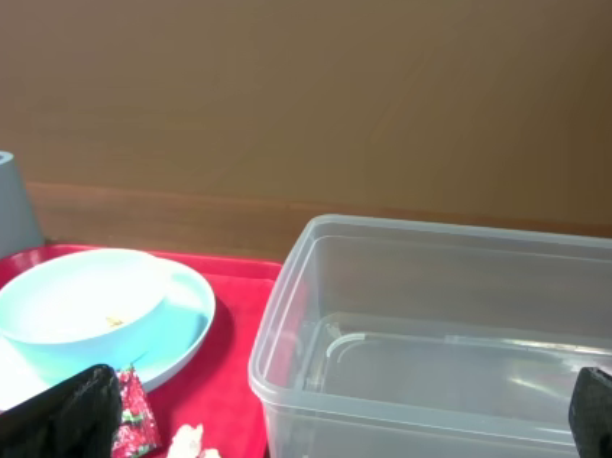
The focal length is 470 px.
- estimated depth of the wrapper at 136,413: 30 cm.
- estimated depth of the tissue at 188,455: 27 cm.
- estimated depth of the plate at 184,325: 39 cm.
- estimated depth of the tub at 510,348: 36 cm.
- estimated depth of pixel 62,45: 60 cm.
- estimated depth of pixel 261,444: 29 cm.
